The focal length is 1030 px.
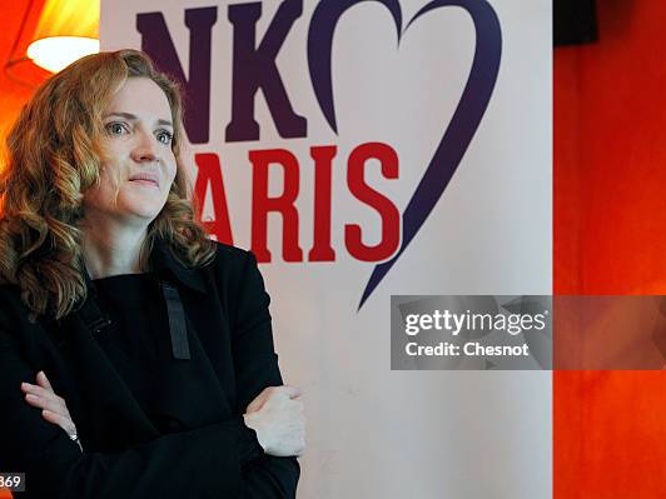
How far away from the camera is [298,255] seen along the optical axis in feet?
9.44

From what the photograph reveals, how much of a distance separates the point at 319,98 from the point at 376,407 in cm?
88

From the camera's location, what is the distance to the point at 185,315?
6.62 ft

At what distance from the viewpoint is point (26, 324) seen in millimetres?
1880

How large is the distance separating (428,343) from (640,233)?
6.13 ft

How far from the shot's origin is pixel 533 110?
2.71m

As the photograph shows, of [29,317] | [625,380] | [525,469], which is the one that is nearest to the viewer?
[29,317]

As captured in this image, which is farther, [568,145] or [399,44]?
[568,145]

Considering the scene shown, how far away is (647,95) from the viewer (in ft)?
13.9

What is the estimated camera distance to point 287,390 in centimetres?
199

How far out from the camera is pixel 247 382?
79.1 inches

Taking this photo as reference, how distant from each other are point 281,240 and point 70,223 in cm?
97

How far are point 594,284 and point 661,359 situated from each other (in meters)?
0.51

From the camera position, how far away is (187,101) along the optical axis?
3031 millimetres

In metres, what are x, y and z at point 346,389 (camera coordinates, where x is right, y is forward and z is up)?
(0.04, 2.80, -0.38)

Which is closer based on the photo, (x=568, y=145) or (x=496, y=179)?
(x=496, y=179)

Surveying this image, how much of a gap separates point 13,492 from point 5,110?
2.88 meters

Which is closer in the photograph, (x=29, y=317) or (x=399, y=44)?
(x=29, y=317)

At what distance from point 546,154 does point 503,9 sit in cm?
42

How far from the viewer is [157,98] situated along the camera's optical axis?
206 centimetres

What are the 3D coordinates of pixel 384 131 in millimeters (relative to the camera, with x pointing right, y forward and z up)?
(143, 2826, 324)

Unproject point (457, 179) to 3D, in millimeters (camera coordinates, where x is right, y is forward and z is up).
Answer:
(333, 2752, 188)

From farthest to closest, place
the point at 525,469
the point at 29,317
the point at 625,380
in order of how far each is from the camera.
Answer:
the point at 625,380
the point at 525,469
the point at 29,317
